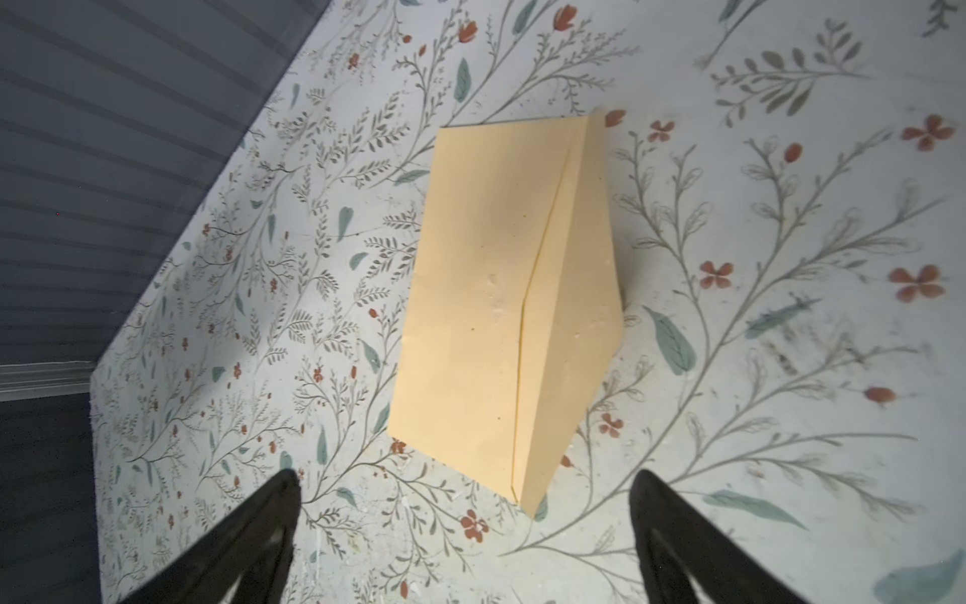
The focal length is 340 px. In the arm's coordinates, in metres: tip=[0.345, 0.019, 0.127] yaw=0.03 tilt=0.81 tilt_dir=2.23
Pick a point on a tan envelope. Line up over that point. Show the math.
Tan envelope: at (514, 321)
Spot straight below the gripper: (568, 417)
Error right in the picture ~ -0.030 m
Error up in the picture ~ 0.051 m
Picture right, in the arm's axes = (cos(yaw), sin(yaw)) = (cos(0.03), sin(0.03)) = (1.000, 0.030)
Picture up, in the arm's axes = (-sin(yaw), cos(yaw)) = (-0.030, 1.000)
Move = error right * picture right + error up * picture up = -0.030 * (1.000, 0.030) + 0.051 * (-0.030, 1.000) = (-0.032, 0.050) m
New position = tip + move = (0.345, 0.019) + (-0.032, 0.050) = (0.313, 0.069) m
Length of the move = sqrt((-0.032)**2 + 0.050**2) = 0.059 m
Lined up already (within 0.02 m)? 0.059 >= 0.02, so no
